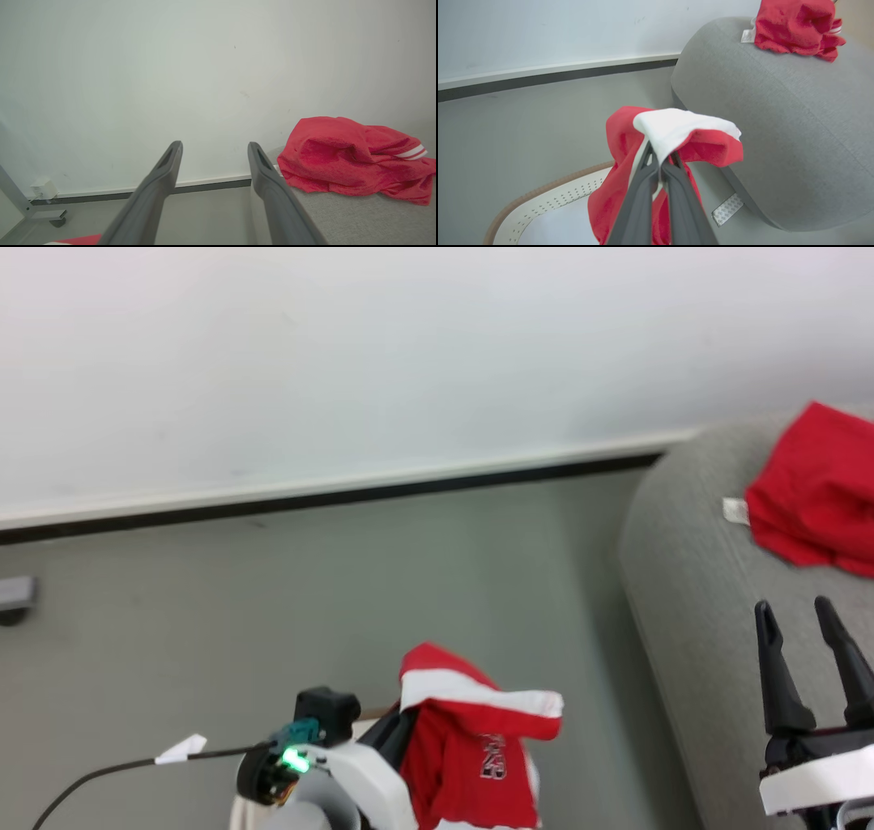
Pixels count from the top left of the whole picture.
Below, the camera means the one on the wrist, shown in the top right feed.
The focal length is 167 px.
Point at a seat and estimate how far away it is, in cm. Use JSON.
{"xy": [778, 101], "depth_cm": 32.0}
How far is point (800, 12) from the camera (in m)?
0.299
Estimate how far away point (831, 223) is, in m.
0.284
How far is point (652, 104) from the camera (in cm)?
64.2
